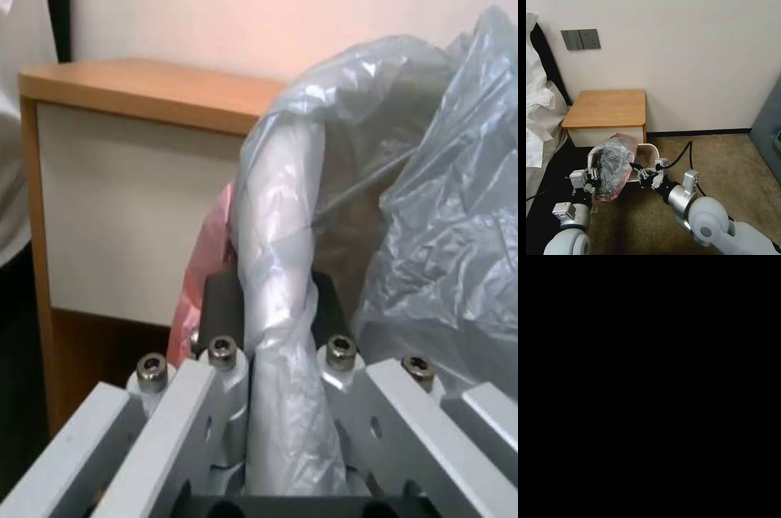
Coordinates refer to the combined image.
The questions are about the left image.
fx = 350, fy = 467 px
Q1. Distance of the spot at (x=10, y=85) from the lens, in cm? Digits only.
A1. 34.1

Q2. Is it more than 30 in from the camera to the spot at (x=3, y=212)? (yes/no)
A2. no

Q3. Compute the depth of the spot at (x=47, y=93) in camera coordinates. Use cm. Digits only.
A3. 25.5

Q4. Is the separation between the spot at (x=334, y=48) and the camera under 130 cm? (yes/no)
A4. yes

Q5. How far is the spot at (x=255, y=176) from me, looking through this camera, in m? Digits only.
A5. 0.117

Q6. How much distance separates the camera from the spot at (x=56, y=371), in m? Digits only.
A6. 0.368

